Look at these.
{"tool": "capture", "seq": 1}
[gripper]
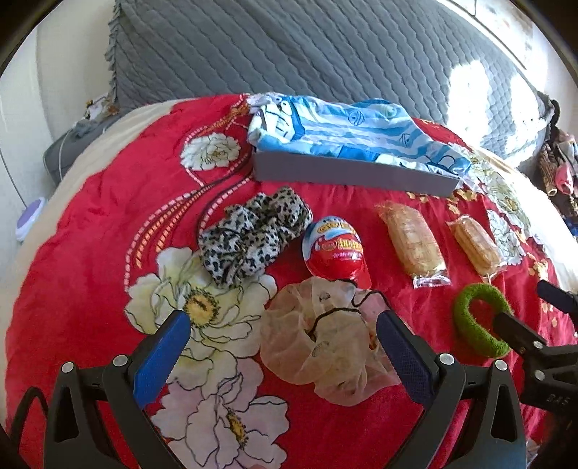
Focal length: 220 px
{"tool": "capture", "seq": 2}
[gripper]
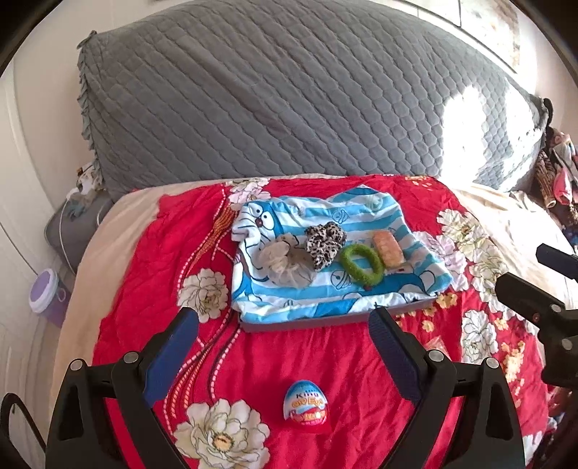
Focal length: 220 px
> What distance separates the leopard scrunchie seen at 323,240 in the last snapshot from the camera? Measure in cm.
36.7
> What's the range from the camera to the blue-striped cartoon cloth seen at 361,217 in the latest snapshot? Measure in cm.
42.6
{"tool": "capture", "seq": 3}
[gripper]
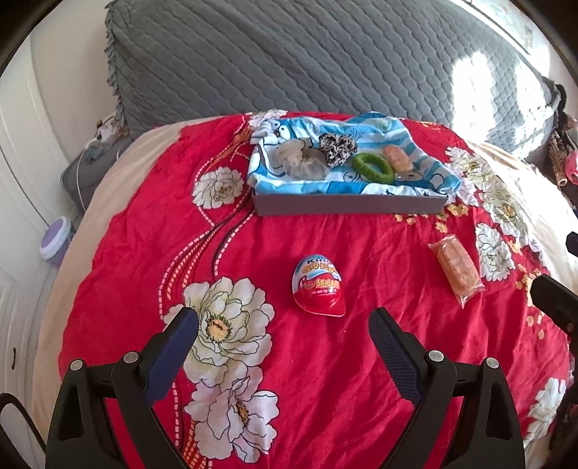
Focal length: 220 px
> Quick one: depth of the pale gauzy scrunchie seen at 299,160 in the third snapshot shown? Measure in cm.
34.5
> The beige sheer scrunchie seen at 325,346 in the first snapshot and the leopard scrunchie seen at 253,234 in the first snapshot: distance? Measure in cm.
10.6
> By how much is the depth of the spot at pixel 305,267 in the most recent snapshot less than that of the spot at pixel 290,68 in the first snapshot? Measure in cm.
25.7
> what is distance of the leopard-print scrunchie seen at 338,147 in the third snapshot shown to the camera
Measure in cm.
36.3
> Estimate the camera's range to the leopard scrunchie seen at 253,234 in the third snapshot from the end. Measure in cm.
18.2
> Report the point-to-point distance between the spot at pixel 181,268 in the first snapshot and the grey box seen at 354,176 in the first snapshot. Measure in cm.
21.1
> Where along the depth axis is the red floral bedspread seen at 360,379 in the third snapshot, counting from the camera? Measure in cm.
18.4
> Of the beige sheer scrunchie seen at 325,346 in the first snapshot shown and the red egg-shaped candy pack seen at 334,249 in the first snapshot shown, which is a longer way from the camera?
red egg-shaped candy pack
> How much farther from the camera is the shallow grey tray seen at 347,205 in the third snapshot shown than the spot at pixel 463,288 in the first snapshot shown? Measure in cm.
12.6
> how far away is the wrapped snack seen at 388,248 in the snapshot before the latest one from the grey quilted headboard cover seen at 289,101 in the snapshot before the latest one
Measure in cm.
43.9
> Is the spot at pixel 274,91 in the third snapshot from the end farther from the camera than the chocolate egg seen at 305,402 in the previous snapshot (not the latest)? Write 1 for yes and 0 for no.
1
